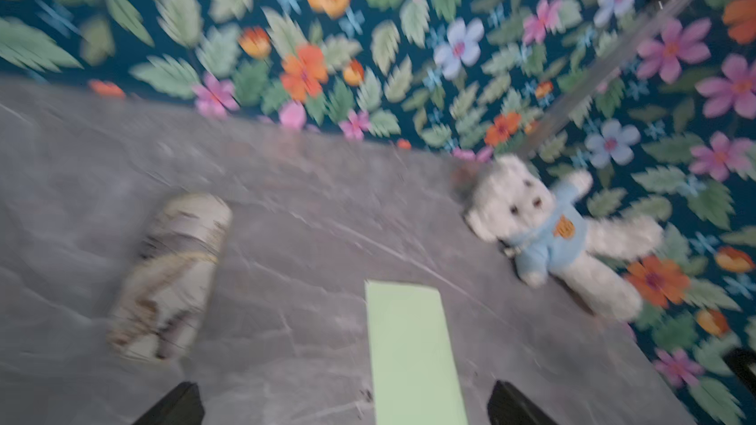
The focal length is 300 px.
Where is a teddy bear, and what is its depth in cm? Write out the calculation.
Position in the image: (523, 214)
Opposite edges: (473, 192), (632, 259)
Apparent span = sqrt((632 - 473)^2 + (259 - 192)^2) = 173 px
Real span ≈ 30.5 cm
Distance = focal length * real span / apparent span = 300 * 30.5 / 173 = 52.9 cm
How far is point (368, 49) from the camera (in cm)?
46.4
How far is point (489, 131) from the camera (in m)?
0.709
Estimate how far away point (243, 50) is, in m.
0.405
